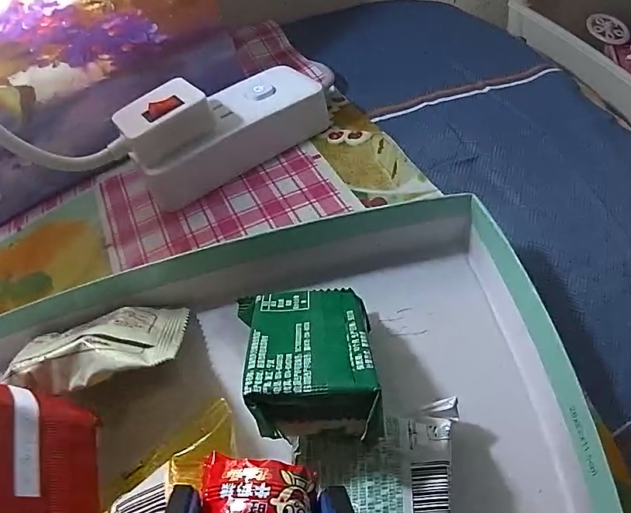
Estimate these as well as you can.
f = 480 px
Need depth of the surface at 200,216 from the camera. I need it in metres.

Roughly 0.257m from the viewpoint.

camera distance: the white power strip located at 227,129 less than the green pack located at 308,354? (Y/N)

N.

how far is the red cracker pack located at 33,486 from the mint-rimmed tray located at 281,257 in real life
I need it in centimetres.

13.7cm or so.

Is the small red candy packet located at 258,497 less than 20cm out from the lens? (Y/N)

Y.

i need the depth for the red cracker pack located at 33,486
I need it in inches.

Approximately 4.5in.

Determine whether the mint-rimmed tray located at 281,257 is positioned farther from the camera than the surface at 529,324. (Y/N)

Y.

